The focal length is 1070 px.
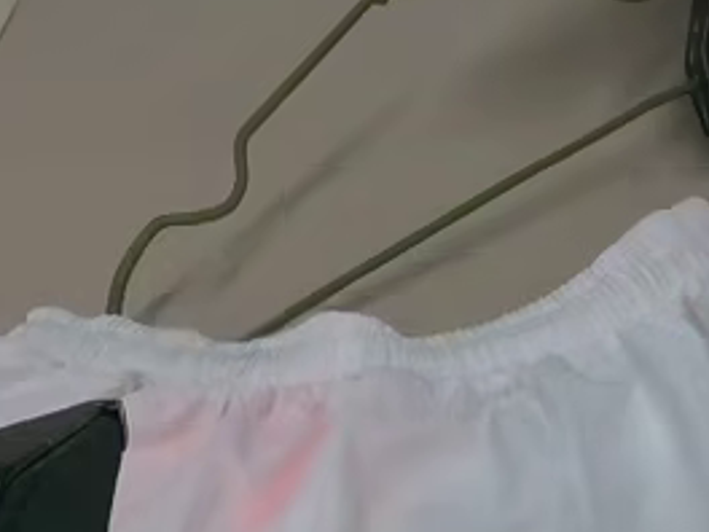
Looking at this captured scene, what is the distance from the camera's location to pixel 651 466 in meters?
0.295

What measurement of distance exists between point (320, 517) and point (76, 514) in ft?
0.703

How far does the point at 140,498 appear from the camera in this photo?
310 mm

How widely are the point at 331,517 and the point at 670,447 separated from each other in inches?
3.90

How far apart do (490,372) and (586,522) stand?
6.3cm

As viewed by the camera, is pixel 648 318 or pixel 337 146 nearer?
pixel 648 318

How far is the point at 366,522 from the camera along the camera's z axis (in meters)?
0.294

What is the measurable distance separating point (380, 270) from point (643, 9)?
8.02 inches

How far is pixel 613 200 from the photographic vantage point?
39.8 cm

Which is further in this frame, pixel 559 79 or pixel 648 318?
pixel 559 79

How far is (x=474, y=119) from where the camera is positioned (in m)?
0.453

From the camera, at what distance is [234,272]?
0.402 m

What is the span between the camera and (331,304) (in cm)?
37.8

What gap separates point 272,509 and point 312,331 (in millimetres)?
67

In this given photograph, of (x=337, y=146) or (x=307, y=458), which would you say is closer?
(x=307, y=458)

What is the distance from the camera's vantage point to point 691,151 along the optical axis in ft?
1.355

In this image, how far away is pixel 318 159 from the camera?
0.449 metres

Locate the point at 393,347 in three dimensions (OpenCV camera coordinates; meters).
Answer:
(0.012, 0.026, 0.336)

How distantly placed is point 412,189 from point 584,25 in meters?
0.137

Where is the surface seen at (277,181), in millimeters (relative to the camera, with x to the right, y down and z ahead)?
(-31, -34, 442)

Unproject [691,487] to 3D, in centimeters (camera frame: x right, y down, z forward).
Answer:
(9.4, 6.1, 28.8)
